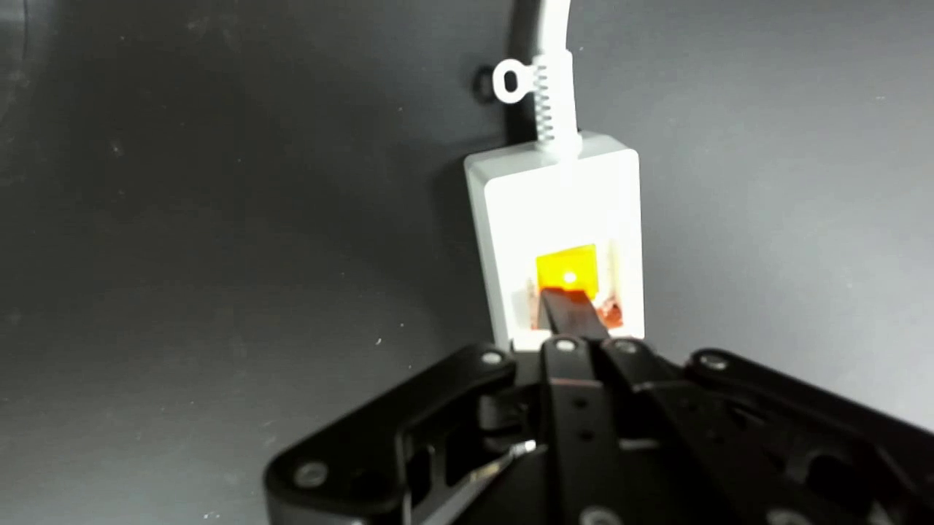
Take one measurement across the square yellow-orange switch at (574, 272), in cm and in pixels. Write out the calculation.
Actual size ≈ 2.0 cm
Endpoints: (538, 276), (596, 271)
Size in pixels = √((596 - 538)² + (276 - 271)²) = 58 px
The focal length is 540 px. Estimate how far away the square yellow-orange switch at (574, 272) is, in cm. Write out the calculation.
Distance from the camera = focal length · actual size / size in pixels = 540 · 2.0 / 58 = 18.6 cm
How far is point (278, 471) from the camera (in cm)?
8.5
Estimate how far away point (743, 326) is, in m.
0.247
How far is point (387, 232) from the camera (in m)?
0.198
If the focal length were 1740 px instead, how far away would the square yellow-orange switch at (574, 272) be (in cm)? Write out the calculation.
Distance from the camera = focal length · actual size / size in pixels = 1740 · 2.0 / 58 = 60.0 cm
